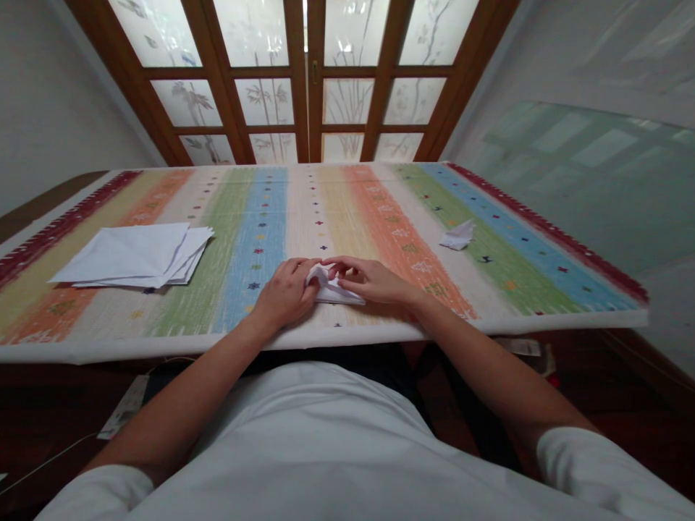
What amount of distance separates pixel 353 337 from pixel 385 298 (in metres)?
0.099

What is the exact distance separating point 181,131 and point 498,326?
2626 millimetres

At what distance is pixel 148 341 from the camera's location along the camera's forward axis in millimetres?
312

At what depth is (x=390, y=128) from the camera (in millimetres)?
2020

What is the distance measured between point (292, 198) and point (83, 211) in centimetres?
60.7

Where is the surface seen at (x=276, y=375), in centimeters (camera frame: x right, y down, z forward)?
(-12.2, 26.3, 37.0)

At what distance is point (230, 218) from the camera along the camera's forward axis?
1.859ft

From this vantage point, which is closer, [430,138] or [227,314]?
[227,314]

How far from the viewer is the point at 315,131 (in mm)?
1947

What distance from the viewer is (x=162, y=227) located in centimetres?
48.9

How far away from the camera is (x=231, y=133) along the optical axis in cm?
179.0

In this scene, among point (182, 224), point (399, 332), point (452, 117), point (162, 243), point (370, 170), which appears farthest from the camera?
point (452, 117)

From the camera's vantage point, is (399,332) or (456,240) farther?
(456,240)

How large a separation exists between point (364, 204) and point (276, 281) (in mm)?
460

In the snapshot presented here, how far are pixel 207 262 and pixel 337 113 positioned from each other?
214.9 centimetres

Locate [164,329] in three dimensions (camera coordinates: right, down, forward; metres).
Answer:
(-0.300, 0.152, 0.327)

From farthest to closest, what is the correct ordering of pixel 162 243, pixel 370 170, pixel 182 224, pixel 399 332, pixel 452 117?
pixel 452 117 → pixel 370 170 → pixel 182 224 → pixel 162 243 → pixel 399 332

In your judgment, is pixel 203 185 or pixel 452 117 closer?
pixel 203 185

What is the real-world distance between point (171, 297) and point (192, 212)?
1.167 feet

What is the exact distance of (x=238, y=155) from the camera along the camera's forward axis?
1.969m

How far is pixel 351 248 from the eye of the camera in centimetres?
52.4

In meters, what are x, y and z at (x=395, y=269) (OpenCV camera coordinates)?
(0.094, 0.025, 0.483)

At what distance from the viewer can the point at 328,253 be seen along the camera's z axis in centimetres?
50.3
